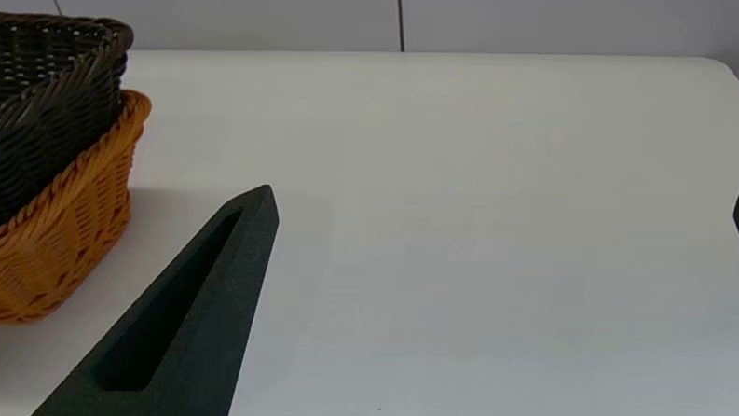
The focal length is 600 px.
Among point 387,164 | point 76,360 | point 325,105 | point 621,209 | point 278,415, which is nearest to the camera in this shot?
point 278,415

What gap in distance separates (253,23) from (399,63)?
0.167 meters

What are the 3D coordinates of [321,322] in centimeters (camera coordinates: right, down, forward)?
(-2.7, 6.9, 36.7)

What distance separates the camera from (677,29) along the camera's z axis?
2.014ft

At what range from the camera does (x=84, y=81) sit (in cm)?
37.8

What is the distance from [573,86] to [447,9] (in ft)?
0.524

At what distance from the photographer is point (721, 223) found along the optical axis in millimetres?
403

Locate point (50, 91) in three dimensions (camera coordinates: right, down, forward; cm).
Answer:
(-17.0, -6.2, 35.3)

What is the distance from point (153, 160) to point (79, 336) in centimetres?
19.2

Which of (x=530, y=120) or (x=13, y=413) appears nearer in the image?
(x=13, y=413)

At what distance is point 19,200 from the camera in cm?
36.0

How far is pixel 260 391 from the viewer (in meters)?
0.331

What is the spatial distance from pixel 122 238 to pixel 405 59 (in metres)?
0.354

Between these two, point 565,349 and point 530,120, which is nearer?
point 565,349

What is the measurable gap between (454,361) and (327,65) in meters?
0.417

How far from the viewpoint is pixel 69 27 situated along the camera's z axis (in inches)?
17.82

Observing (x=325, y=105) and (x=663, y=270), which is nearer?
(x=663, y=270)

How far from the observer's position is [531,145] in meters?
0.508

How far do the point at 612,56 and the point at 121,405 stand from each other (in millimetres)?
663

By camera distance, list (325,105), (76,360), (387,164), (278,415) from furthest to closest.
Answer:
(325,105) → (387,164) → (76,360) → (278,415)

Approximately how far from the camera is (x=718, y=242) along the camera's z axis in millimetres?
388

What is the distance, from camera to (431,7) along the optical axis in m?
0.645

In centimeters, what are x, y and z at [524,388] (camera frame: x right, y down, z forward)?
(8.4, 9.7, 31.3)
